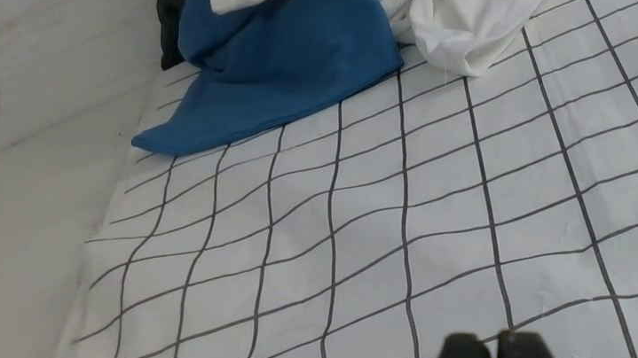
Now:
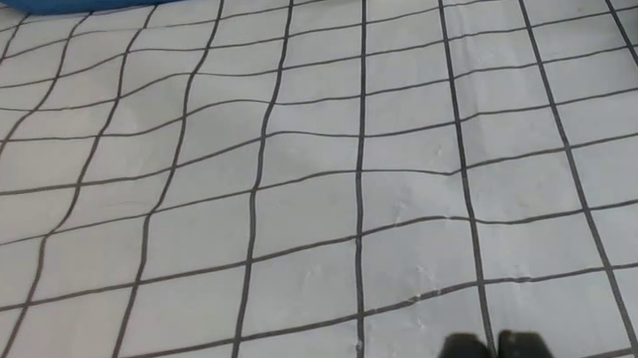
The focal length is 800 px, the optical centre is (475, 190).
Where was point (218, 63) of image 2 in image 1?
[350, 174]
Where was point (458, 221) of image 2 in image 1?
[601, 302]
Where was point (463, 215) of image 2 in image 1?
[604, 294]
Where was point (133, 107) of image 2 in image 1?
[286, 232]
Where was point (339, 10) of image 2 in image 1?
[445, 98]
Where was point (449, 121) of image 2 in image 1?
[570, 195]
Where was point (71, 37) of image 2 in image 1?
[218, 173]
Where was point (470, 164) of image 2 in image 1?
[600, 237]
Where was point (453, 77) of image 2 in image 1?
[565, 148]
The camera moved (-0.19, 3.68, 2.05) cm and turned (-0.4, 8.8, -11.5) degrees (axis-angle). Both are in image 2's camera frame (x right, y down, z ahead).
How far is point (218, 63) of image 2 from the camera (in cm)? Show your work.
In image 1: (350, 174)
Lens distortion: small
With the camera's turn undone = (350, 174) rotated by (0.4, -8.8, 11.5) degrees = (227, 130)
Shift in y = 130 - 63 = 67 px
Pixels from centre = 130 - 190 = -60 px
Depth = (focal length * move down - pixels from centre * move ahead) / shift = (800 * 3.68 - (-60) * 2.05) / 67 = (2944 - (-123)) / 67 = 3067 / 67 = 45.8 cm
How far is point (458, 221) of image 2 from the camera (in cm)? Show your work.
In image 1: (601, 302)
Lens distortion: small
With the camera's turn undone = (601, 302) rotated by (0.4, -8.8, 11.5) degrees = (454, 306)
Shift in y = 306 - 221 = 85 px
Pixels from centre = 306 - 190 = 116 px
Depth = (focal length * move down - pixels from centre * move ahead) / shift = (800 * 3.68 - 116 * 2.05) / 85 = (2944 - 237.8) / 85 = 2706.2 / 85 = 31.8 cm
